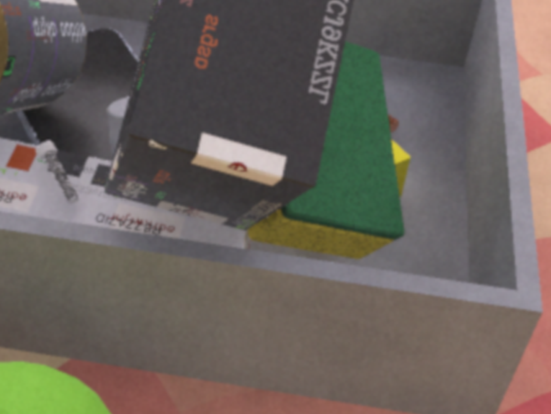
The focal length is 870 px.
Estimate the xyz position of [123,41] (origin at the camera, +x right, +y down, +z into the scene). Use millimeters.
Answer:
(-90, -98, 516)

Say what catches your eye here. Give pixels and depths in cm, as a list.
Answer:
- bolt (58,171): 36.6 cm
- box (250,18): 27.7 cm

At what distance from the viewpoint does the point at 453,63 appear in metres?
0.535

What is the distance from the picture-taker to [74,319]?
1.144 ft

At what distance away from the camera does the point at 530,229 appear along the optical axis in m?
0.336

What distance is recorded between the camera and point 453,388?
13.57 inches

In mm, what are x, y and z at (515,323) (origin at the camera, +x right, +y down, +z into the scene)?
(86, 42, 312)

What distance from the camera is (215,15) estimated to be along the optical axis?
0.900 feet

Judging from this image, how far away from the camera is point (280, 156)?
0.272 metres

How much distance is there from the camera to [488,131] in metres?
0.420

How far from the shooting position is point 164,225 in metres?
0.364
